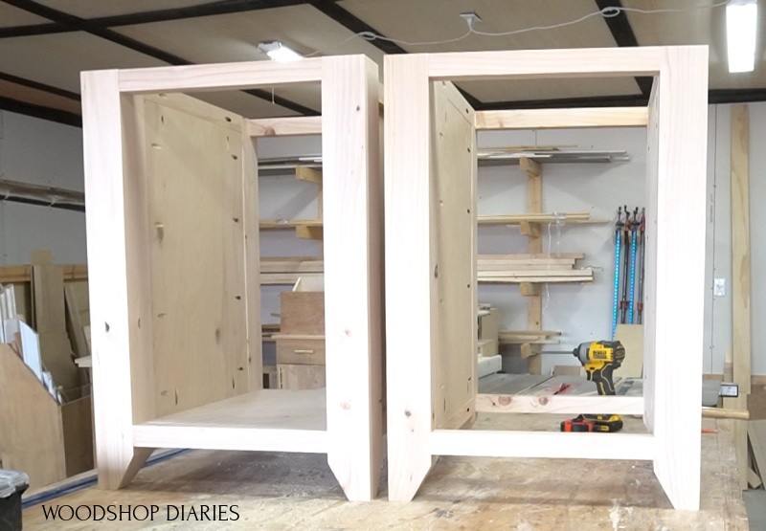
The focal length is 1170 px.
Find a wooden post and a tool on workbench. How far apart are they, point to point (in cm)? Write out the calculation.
Wooden post: at (352, 274), depth ≈ 206.6 cm
Tool on workbench: at (603, 382), depth ≈ 290.8 cm
Gap across the image ≈ 66.4 cm
Depth gap = 290.8 - 206.6 = 84.2 cm
Straight-line distance = √(gap across the image² + depth gap²) = √(66.4² + 84.2²) = 107.2 cm
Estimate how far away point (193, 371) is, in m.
2.389
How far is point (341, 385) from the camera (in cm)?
207.4
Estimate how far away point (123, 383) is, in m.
2.158
